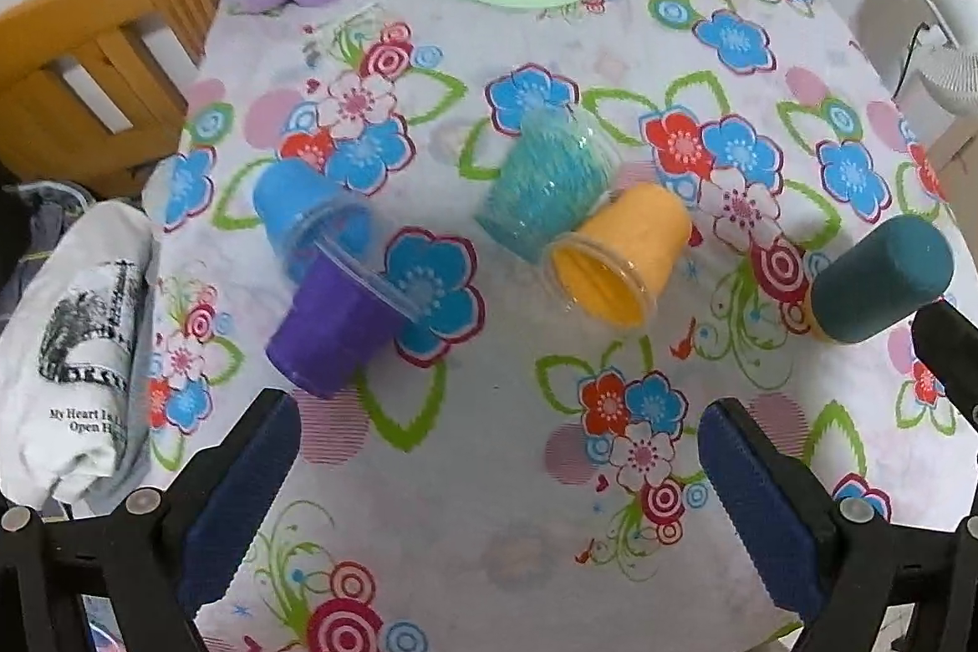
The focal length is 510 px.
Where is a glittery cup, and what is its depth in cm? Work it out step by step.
Position in the image: (557, 171)
Edge pixels: (504, 162), (592, 209)
Size in the image = √((592 − 504)² + (209 − 162)²) = 100 px
Real size ≈ 6.2 cm
Distance = focal length × real size ÷ size in the image = 510 × 6.2 ÷ 100 = 31.6 cm
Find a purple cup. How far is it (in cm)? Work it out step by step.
Position in the image: (348, 311)
Edge pixels: (293, 301), (374, 354)
Size in the image = √((374 − 293)² + (354 − 301)²) = 97 px
Real size ≈ 5.6 cm
Distance = focal length × real size ÷ size in the image = 510 × 5.6 ÷ 97 = 29.4 cm
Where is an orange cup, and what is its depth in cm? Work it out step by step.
Position in the image: (604, 288)
Edge pixels: (585, 311), (648, 184)
Size in the image = √((648 − 585)² + (311 − 184)²) = 142 px
Real size ≈ 9.1 cm
Distance = focal length × real size ÷ size in the image = 510 × 9.1 ÷ 142 = 32.7 cm
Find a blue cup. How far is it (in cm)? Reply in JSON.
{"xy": [303, 209], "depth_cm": 29.0}
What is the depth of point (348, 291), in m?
0.27
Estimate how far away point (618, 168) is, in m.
0.38
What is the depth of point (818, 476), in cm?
27.4
